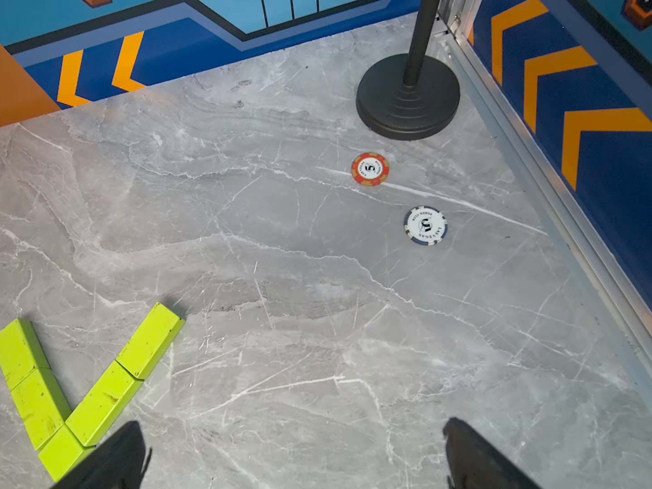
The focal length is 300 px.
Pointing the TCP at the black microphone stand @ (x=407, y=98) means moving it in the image up.
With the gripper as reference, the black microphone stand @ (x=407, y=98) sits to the right.
